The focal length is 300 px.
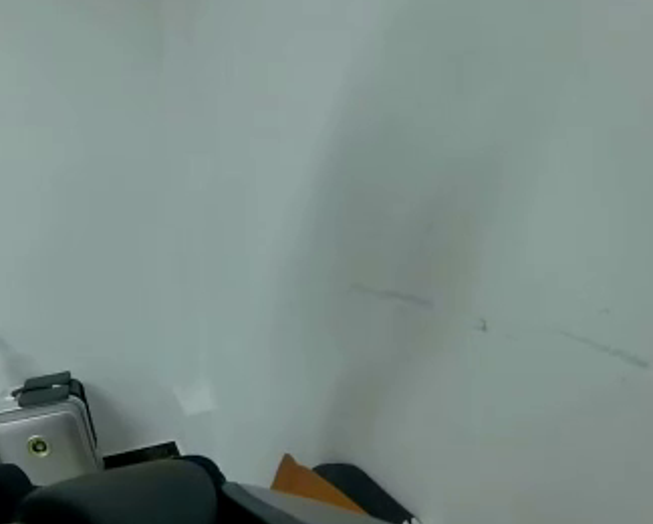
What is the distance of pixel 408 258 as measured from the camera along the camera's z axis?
1.354ft

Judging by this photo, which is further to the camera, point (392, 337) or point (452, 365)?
point (392, 337)

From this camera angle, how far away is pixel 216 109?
2.615ft

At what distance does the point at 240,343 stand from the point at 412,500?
0.560 meters

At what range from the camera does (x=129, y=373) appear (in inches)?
37.62

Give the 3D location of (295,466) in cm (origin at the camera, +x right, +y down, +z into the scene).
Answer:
(-2.9, 28.8, 37.4)

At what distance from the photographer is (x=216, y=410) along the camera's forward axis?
0.949m

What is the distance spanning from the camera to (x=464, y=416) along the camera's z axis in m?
0.340

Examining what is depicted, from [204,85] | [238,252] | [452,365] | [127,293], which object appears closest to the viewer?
[452,365]

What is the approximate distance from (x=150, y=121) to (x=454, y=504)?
4.324ft

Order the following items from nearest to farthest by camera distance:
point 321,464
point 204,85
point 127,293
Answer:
point 321,464 < point 204,85 < point 127,293

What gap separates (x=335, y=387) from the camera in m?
0.504

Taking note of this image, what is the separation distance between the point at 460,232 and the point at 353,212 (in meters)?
0.165

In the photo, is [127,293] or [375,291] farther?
[127,293]

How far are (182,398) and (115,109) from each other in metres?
1.126

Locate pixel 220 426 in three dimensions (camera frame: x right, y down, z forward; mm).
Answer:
(-354, 582, 929)

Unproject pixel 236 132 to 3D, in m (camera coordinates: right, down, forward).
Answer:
(-0.199, -0.323, 0.726)

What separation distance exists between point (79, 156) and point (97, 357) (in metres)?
0.751

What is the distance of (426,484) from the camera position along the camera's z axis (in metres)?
0.361

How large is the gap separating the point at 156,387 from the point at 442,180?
1200mm

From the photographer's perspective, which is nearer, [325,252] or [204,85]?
[325,252]

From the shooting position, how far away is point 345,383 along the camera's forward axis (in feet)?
1.602

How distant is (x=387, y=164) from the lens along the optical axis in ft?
1.414
